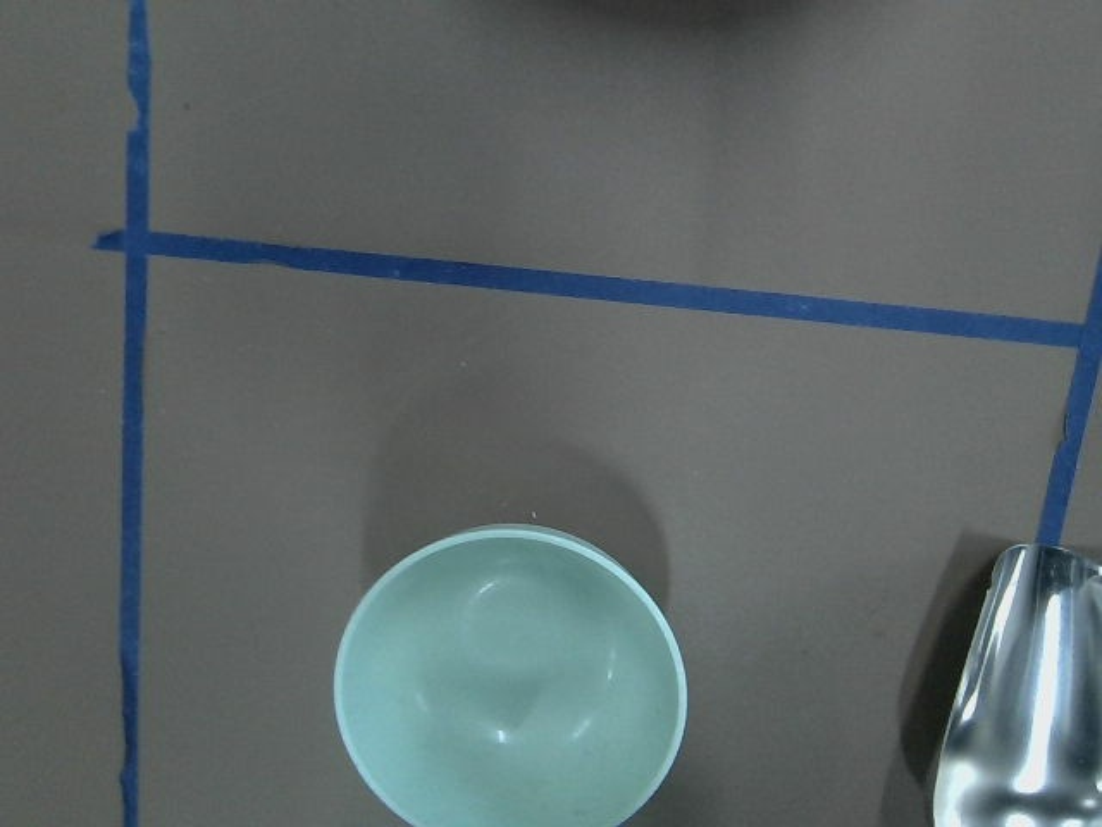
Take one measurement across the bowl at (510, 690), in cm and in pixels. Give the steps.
Physical span ≈ 13.6 cm
Opposite edges: (334, 676), (684, 676)
Apparent span = 684 − 334 = 350 px
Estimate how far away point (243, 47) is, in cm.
32.1
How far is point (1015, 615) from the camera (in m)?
0.330
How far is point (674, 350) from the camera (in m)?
0.334
